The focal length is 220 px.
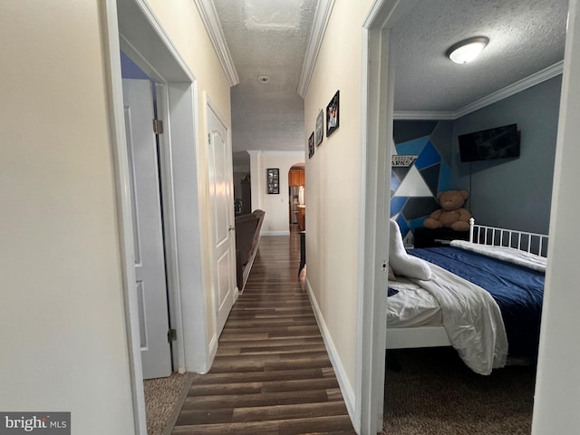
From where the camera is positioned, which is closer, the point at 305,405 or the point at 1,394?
the point at 1,394

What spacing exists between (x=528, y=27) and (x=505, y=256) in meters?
1.96

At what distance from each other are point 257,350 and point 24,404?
155cm

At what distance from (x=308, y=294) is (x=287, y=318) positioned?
0.56 metres

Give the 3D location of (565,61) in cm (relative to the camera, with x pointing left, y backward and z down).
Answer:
(-42, -34, -24)

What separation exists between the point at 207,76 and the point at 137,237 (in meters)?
1.28

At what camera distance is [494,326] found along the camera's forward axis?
1343 mm

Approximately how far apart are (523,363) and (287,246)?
4373 millimetres

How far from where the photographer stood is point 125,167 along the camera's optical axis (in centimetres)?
78

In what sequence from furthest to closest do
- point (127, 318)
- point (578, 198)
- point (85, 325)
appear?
point (127, 318) → point (85, 325) → point (578, 198)

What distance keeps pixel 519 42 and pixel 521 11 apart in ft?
1.70

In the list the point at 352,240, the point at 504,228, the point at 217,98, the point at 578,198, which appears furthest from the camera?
the point at 504,228

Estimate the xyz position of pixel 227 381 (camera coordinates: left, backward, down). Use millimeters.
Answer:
(427, -1522, 1115)

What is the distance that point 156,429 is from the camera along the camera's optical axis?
1.22 meters

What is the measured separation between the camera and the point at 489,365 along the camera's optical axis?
131cm

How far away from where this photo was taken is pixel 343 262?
1404mm

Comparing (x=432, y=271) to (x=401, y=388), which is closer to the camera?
(x=401, y=388)

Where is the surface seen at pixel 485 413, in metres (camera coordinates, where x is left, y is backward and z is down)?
(-1.12, -1.28, 1.12)

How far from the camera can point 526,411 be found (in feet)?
4.23

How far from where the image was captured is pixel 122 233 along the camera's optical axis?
0.76 meters

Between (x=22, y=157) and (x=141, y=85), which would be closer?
(x=22, y=157)

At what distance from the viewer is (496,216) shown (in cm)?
330

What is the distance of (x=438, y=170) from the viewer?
404 cm
